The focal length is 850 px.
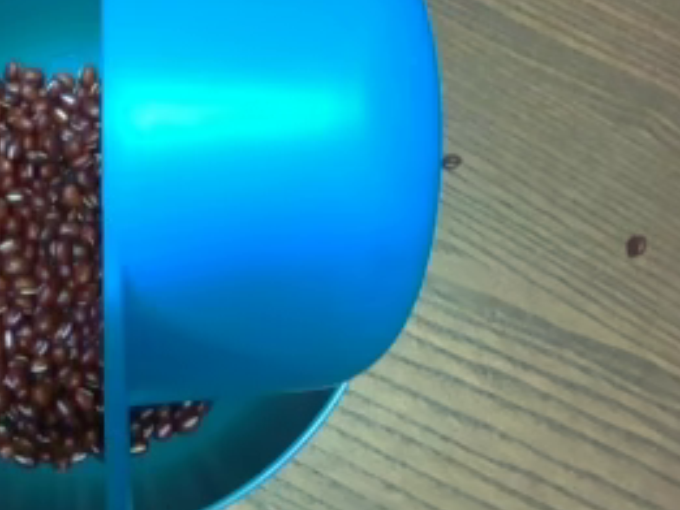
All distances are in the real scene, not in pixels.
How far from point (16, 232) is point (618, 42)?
0.255 metres

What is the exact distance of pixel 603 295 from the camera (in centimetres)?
34.8

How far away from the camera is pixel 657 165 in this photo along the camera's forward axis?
0.365m

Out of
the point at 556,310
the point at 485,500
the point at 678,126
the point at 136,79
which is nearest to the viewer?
the point at 136,79

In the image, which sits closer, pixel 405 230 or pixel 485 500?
pixel 405 230

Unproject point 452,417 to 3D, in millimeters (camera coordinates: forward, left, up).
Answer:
(324, -39, -60)

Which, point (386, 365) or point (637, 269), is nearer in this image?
point (386, 365)

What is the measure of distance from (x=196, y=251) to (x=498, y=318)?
9.97 inches

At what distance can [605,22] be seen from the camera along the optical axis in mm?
374

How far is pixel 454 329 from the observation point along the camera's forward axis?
33.1 centimetres

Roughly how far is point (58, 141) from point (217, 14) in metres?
0.176

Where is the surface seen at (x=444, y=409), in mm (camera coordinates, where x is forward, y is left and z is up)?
(324, -36, -57)

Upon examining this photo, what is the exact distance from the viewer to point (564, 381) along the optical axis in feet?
1.106

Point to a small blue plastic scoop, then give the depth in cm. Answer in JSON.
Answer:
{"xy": [274, 120], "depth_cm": 9.7}

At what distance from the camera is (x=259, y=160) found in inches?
3.78

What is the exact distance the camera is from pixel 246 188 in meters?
0.096

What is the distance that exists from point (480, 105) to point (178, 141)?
274mm

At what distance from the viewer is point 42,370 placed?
9.37 inches
